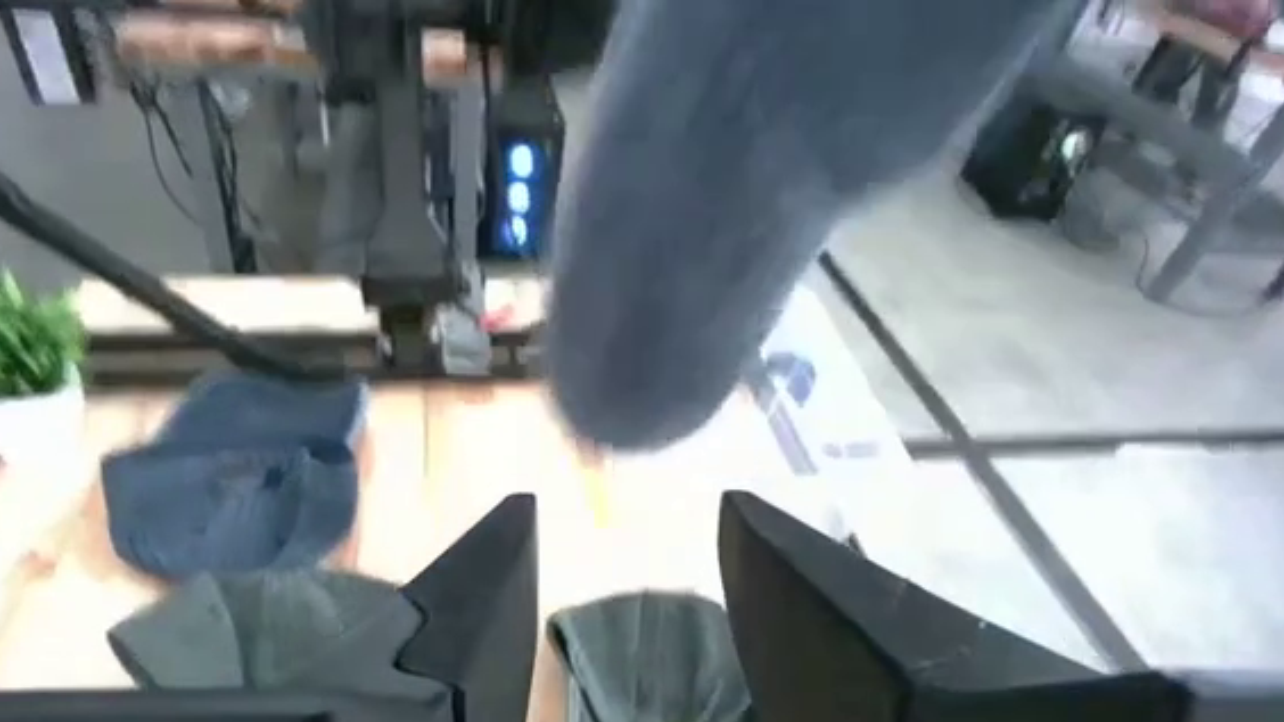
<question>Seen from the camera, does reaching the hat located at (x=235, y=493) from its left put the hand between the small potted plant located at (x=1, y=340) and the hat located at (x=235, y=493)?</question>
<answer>yes</answer>
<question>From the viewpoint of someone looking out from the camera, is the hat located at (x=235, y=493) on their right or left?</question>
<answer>left</answer>
